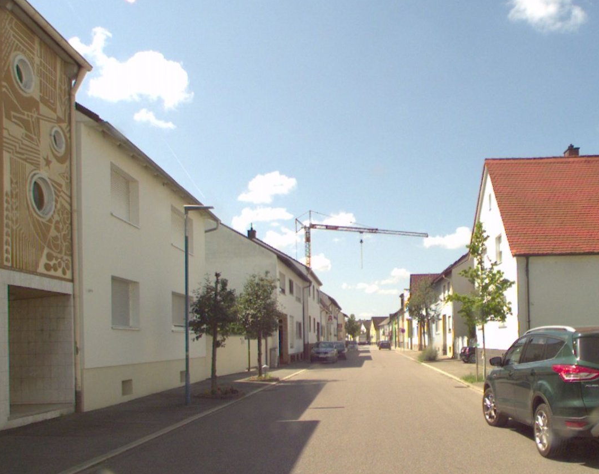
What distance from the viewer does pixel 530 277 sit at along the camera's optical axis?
2077 centimetres

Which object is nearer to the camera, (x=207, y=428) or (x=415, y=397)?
(x=207, y=428)

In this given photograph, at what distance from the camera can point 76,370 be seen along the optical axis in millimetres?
12105

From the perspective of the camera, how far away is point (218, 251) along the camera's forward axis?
33.9 m

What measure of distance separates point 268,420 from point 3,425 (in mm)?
4589

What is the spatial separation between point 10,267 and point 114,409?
13.0 ft

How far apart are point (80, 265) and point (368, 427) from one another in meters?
7.37

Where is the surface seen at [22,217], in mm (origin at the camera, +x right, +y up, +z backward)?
(-5092, 259, -10996)

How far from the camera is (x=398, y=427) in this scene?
29.4ft

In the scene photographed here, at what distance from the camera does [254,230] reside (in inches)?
1825

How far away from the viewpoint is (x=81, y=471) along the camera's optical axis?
6834 mm

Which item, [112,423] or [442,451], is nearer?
[442,451]

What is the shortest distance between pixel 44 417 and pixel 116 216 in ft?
17.6

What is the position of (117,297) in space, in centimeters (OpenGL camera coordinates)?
(-469, -164, -1484)

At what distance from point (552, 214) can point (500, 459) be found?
18.6 meters

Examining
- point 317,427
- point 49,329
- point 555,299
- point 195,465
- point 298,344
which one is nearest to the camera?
point 195,465

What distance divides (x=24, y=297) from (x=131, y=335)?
3250mm

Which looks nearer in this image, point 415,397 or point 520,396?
point 520,396

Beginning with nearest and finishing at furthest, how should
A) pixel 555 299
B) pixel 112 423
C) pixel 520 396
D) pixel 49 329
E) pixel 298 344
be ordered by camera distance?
pixel 520 396, pixel 112 423, pixel 49 329, pixel 555 299, pixel 298 344

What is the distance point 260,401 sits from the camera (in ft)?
46.4

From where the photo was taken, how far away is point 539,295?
67.5 ft

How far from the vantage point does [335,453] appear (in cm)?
716

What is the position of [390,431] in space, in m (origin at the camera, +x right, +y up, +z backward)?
(1.54, -3.18, -8.58)
